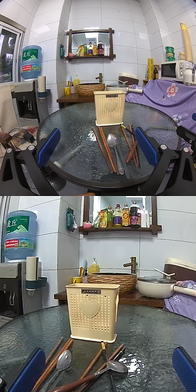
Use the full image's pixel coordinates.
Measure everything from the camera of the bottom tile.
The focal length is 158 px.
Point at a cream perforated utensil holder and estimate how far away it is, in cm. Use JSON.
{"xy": [93, 313], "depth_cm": 42.1}
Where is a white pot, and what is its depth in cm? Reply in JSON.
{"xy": [155, 289], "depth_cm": 97.7}
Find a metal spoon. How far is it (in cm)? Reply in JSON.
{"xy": [60, 365], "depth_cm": 30.5}
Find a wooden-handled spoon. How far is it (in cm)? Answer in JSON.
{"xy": [87, 379], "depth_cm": 26.0}
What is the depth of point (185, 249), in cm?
126.4
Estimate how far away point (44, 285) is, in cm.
113.2
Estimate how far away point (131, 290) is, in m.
1.167
